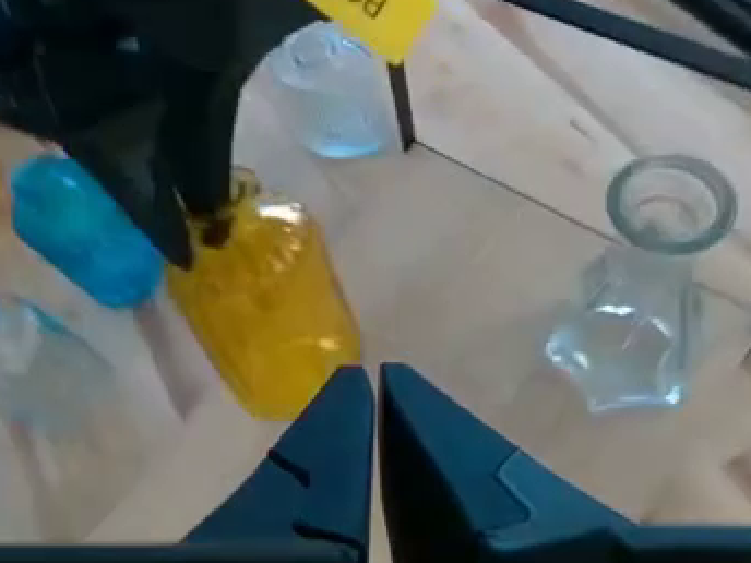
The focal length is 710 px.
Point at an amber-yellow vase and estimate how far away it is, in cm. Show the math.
Position in the image: (258, 295)
Opposite edges: (199, 338), (327, 254)
Span in pixels = sqrt((327 - 199)**2 + (338 - 254)**2) = 153 px
Actual span ~ 5.7 cm
Distance from the camera = focal length * actual span / span in pixels = 710 * 5.7 / 153 = 26.5 cm
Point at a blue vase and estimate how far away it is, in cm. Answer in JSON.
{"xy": [75, 228], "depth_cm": 39.9}
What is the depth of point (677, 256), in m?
0.213
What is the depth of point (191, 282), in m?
0.253
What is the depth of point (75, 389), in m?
0.418
